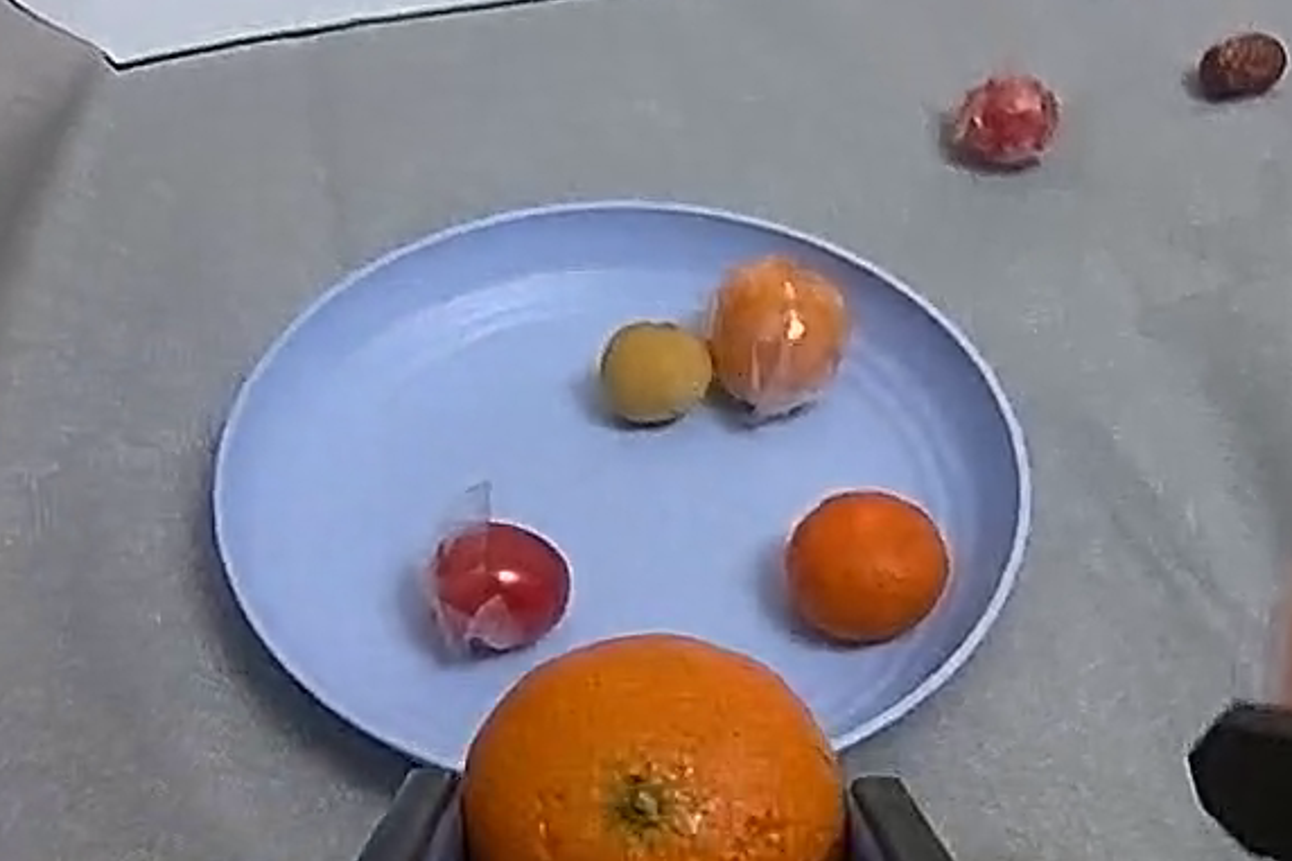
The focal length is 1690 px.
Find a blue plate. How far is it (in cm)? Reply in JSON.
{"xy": [353, 462], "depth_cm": 42.6}
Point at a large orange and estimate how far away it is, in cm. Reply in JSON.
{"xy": [658, 828], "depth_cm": 13.2}
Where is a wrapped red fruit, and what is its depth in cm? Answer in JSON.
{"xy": [500, 586], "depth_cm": 37.6}
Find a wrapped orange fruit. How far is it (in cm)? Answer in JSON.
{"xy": [775, 331], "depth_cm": 43.1}
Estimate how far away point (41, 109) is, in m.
0.505
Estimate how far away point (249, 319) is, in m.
0.474
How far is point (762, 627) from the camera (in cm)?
39.5
